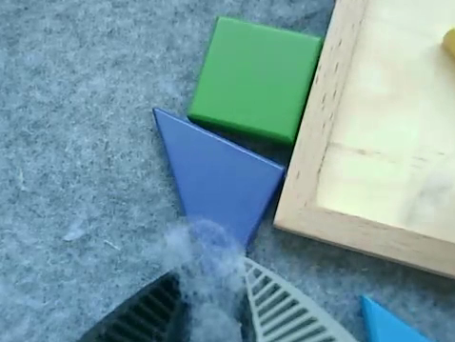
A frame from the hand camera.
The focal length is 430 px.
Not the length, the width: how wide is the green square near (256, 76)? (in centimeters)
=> I'd put it at 3.4 centimetres.
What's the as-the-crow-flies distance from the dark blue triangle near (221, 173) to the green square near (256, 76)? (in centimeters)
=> Around 3.2 centimetres.
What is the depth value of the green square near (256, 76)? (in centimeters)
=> Estimated at 13.3 centimetres.
